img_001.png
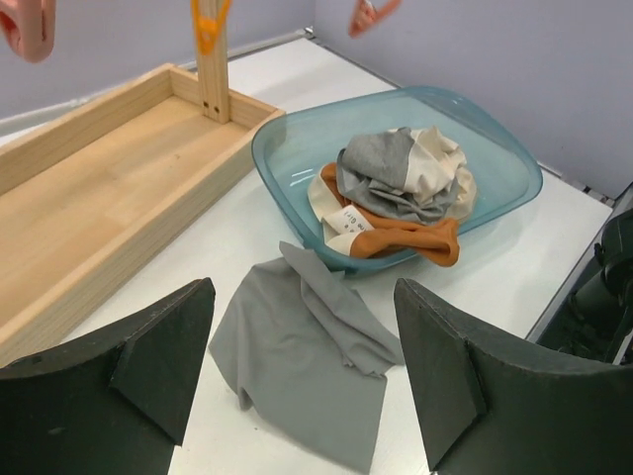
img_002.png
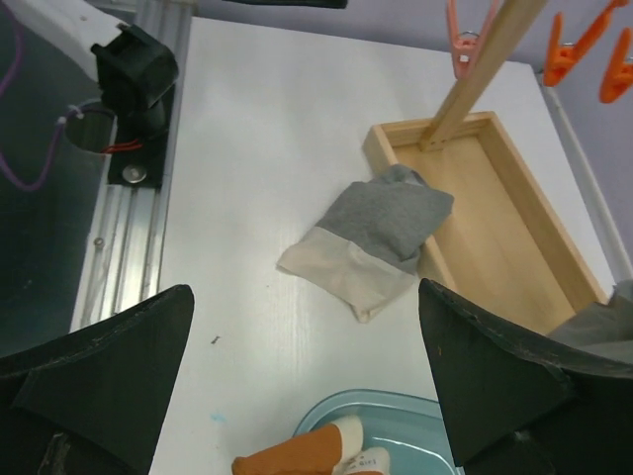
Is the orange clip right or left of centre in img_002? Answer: Right.
